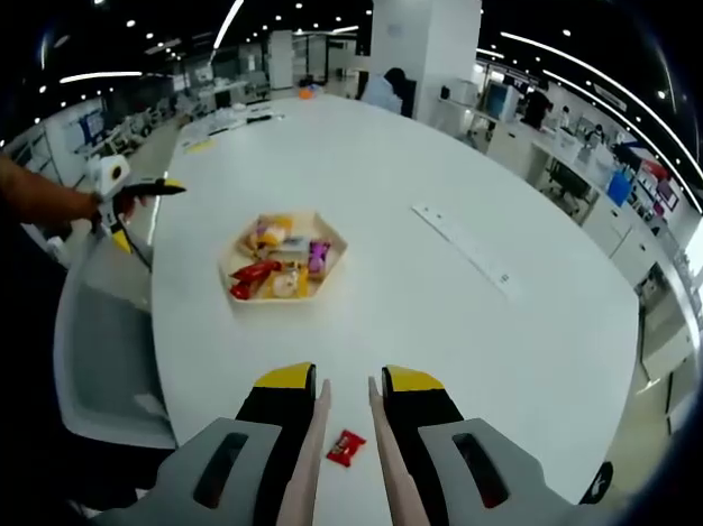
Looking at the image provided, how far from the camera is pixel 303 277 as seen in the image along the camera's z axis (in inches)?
13.51

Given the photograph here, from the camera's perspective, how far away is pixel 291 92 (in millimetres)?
4332

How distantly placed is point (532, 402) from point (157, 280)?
697 mm

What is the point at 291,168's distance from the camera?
635mm

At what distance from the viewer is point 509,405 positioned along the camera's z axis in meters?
0.24

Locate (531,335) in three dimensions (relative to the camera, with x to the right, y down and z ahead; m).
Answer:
(0.315, 0.128, 0.314)

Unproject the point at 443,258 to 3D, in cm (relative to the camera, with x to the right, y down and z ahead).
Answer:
(17.2, -0.8, 42.5)

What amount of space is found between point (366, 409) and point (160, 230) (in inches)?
23.64

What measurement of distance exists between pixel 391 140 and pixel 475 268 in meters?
0.64

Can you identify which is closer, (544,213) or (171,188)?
(171,188)

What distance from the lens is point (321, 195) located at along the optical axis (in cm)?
54.3

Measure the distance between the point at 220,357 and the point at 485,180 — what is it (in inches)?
33.54

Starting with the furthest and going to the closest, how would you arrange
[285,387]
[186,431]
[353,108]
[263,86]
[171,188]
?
[263,86]
[353,108]
[171,188]
[186,431]
[285,387]

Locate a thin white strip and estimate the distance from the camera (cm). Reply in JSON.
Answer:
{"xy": [462, 245], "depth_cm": 45.2}

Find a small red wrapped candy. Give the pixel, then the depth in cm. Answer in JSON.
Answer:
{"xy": [345, 446], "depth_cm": 21.1}

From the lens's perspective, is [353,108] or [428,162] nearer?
[428,162]

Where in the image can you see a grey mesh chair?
(102,362)

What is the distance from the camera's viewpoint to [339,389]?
26.9cm

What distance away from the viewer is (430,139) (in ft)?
2.90

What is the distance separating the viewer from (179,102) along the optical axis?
11.464ft
